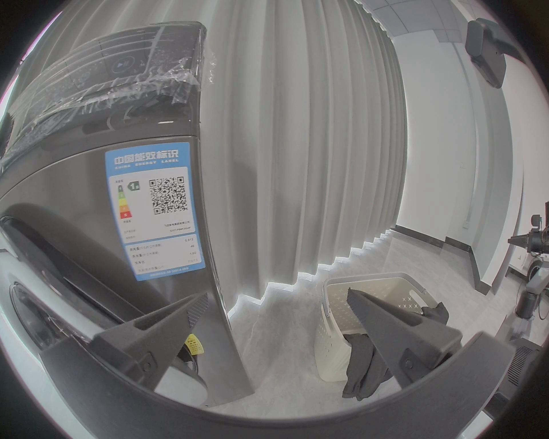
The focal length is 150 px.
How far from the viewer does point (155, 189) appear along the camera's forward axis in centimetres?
9.2

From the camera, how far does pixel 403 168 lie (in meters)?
1.441

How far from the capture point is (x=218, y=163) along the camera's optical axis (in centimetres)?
51.1

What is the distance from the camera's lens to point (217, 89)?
0.408 metres

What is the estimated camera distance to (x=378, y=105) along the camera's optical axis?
0.855 m

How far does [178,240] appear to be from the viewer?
0.364 feet

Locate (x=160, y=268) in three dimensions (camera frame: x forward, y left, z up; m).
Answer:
(0.108, 0.100, -0.043)

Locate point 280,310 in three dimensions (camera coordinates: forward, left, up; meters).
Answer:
(0.715, -0.036, -0.487)

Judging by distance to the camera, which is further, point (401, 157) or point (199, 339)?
point (401, 157)

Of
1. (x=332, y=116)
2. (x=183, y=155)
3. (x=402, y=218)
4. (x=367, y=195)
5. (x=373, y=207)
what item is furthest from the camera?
(x=402, y=218)

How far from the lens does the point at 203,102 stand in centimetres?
38.0

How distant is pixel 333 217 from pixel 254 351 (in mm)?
868

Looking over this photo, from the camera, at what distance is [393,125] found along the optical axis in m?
1.065

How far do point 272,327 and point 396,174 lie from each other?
1.834m

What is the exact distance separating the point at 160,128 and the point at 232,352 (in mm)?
301

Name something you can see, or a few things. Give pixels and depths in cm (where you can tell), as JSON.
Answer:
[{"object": "basket", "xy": [335, 337], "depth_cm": 29.1}, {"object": "machine", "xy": [114, 229]}, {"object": "clothes", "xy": [362, 366]}]

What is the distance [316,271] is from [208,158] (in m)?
0.964

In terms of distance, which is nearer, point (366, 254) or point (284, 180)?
point (284, 180)
